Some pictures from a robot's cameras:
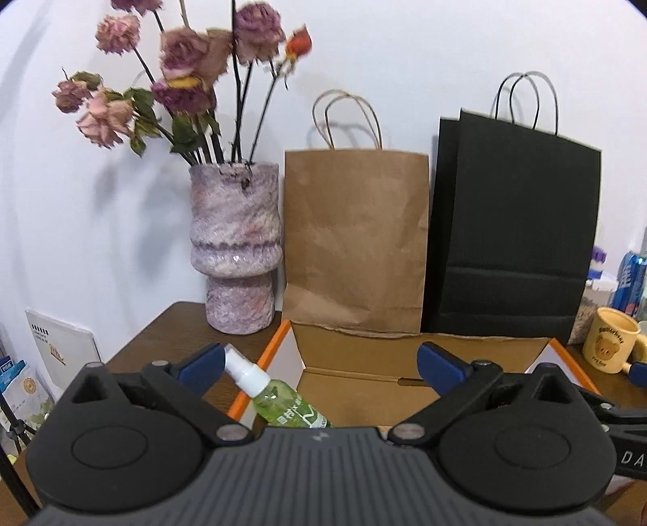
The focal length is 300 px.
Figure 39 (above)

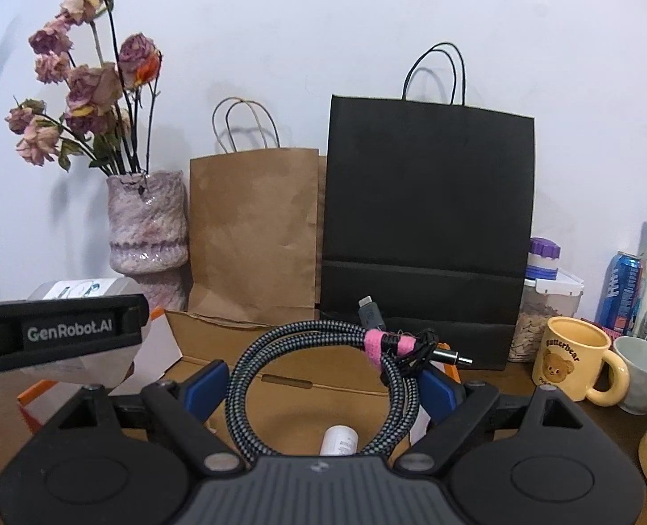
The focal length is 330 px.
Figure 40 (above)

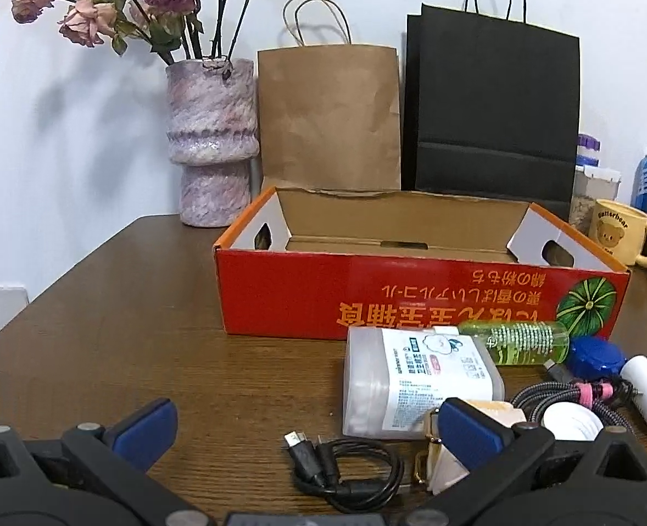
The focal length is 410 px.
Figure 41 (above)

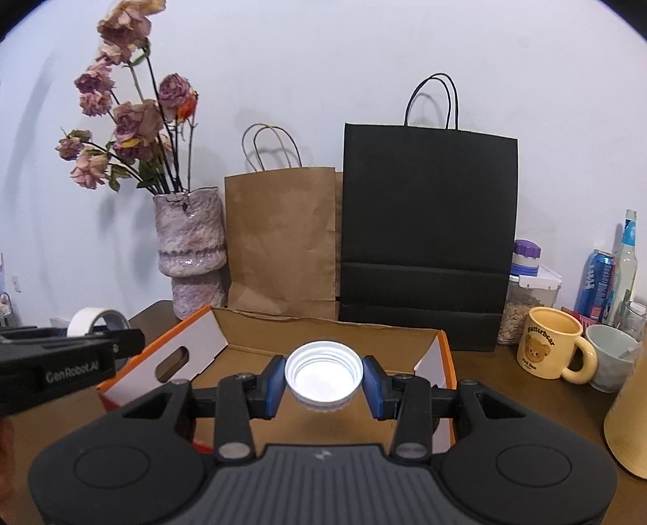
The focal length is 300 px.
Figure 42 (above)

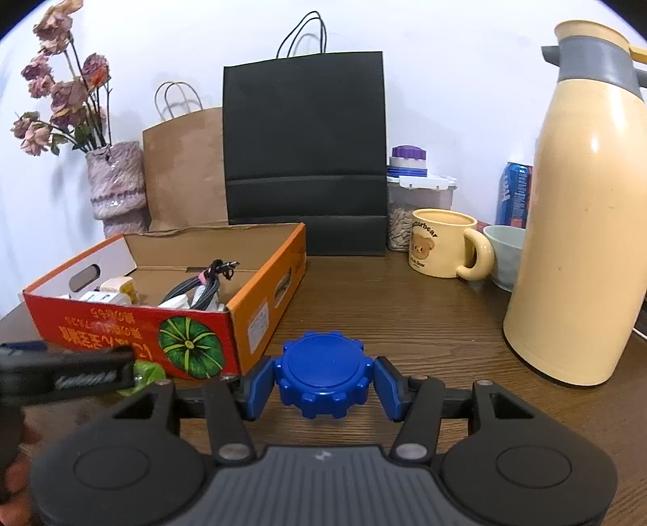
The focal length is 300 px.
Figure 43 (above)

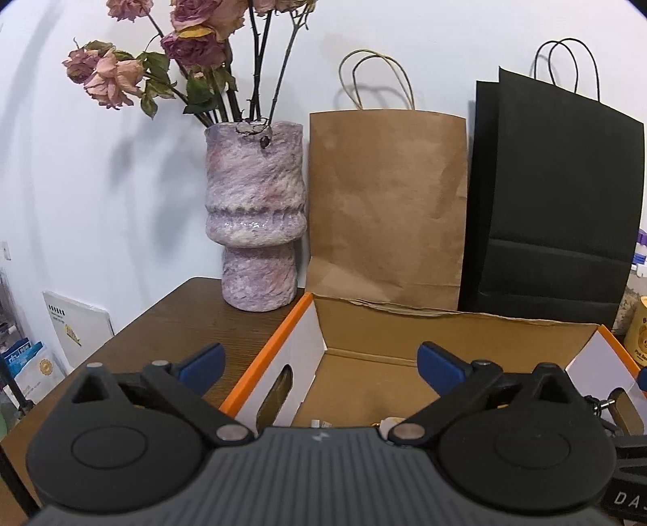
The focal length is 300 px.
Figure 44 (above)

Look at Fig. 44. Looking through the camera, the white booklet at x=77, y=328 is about 27.8 inches away.
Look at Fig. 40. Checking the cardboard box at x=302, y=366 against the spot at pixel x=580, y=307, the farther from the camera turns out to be the spot at pixel x=580, y=307.
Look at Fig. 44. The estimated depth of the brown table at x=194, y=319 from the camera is 14.6 inches.
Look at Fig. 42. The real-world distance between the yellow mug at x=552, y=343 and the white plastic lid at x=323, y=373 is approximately 14.4 inches.
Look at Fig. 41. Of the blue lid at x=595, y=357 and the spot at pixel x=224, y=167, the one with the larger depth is the spot at pixel x=224, y=167.
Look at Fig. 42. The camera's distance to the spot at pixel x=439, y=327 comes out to 17.0 inches.
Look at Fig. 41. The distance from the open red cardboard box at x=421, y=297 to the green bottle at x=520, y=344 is 3.1 inches.
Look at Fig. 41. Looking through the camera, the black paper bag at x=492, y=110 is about 20.1 inches away.
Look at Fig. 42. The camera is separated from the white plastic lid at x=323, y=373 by 5.4 inches.
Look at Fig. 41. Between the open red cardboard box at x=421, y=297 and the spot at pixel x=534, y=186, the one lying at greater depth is the spot at pixel x=534, y=186.
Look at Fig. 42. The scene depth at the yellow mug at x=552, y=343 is 12.7 inches.
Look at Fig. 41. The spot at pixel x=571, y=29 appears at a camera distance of 21.6 inches.
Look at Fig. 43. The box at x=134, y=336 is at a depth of 8.3 inches.
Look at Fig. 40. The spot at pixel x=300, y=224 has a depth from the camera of 17.4 inches.
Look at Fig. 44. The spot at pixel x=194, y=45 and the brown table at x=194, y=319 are 12.8 inches apart.
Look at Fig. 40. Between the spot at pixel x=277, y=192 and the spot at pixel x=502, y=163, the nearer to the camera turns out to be the spot at pixel x=502, y=163.
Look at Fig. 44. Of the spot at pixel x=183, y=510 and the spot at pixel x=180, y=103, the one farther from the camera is the spot at pixel x=180, y=103.
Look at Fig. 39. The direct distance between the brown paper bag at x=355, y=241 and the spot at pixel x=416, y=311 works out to 5.3 inches.
